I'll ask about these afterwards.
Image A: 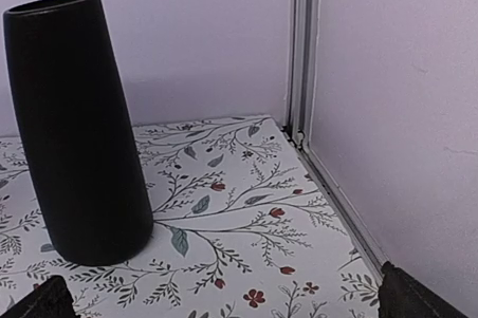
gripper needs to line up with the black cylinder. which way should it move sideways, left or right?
Left.
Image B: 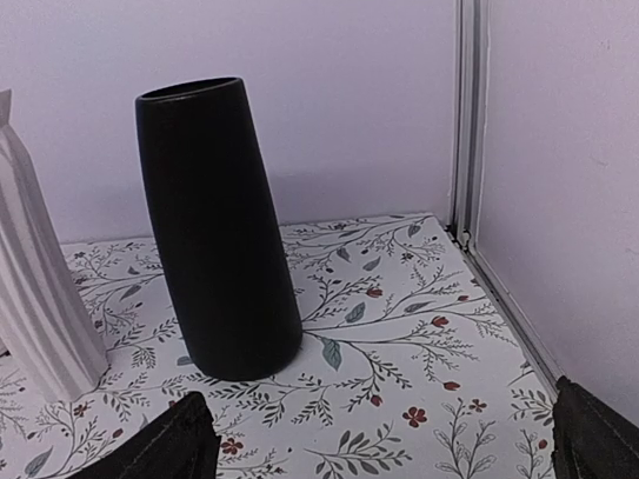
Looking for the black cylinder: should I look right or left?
Left.
